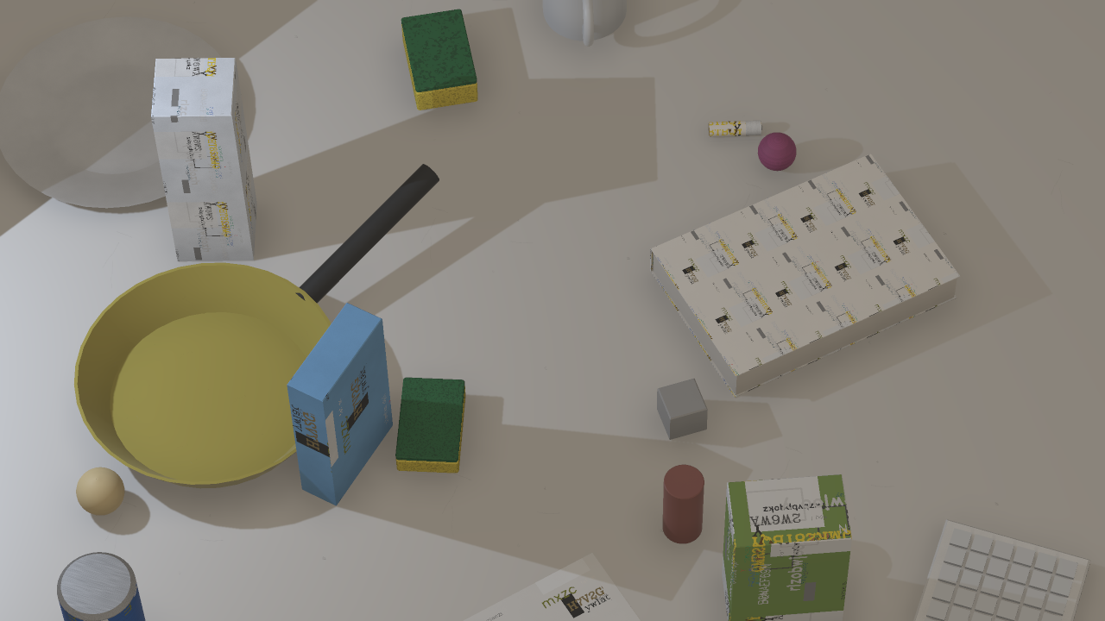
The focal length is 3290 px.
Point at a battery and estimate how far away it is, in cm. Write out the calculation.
Position in the image: (735, 128)
Opposite edges: (708, 129), (761, 127)
Size in the image = √((761 - 708)² + (129 - 127)²) = 53 px
Actual size ≈ 5.0 cm
Distance = focal length × actual size / size in the image = 3290 × 5.0 / 53 = 310.4 cm
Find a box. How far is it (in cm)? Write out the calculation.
Position in the image: (205, 158)
Opposite edges: (160, 166), (248, 153)
Size in the image = √((248 - 160)² + (166 - 153)²) = 89 px
Actual size ≈ 8.3 cm
Distance = focal length × actual size / size in the image = 3290 × 8.3 / 89 = 306.8 cm
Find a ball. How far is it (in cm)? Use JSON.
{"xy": [777, 151], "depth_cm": 309.9}
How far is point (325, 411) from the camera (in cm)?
279.8
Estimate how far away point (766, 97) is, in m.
3.18
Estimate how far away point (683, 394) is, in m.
2.94
